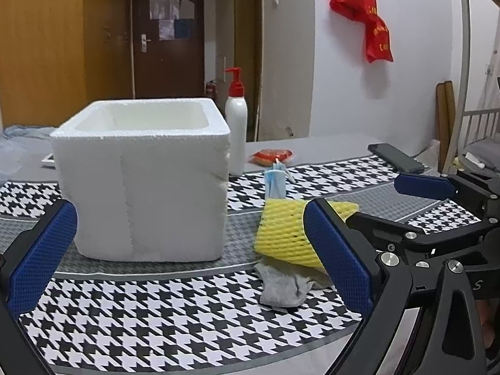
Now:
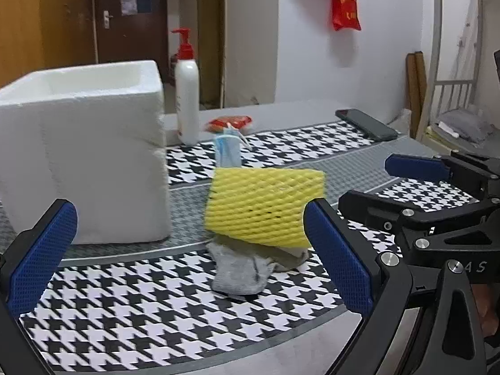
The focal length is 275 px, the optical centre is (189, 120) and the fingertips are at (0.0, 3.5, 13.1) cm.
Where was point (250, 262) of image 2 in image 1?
[292, 280]
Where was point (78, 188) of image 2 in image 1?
[147, 213]
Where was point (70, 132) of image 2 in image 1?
[148, 165]
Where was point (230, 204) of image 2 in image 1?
[278, 230]
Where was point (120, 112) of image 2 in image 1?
[195, 150]
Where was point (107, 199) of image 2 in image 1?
[173, 223]
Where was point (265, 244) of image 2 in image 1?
[305, 265]
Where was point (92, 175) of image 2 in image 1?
[162, 202]
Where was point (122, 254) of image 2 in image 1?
[179, 271]
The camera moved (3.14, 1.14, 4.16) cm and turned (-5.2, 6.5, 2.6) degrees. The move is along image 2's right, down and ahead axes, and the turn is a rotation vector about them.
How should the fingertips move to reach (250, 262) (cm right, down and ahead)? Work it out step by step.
Match in image 1: (292, 280)
Lens distortion: too large to triangulate
Depth by eye: about 22.8 cm
Right of the camera: about 5.6 cm
Down from the camera: about 13.2 cm
From the fingertips = (right, down, depth) - fingertips = (5.6, 13.2, 22.8) - (0.0, 3.5, 13.1) = (5.6, 9.7, 9.7) cm
Between the fingers? no
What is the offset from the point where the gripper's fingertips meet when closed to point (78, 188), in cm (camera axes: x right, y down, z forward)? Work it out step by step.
Match in image 1: (147, 213)
Lens distortion: too large to triangulate
Depth by eye: about 23.1 cm
Right of the camera: about -10.1 cm
Down from the camera: about 6.2 cm
From the fingertips = (right, down, depth) - fingertips = (-10.1, 6.2, 23.1) - (0.0, 3.5, 13.1) = (-10.1, 2.7, 10.0) cm
Between the fingers? no
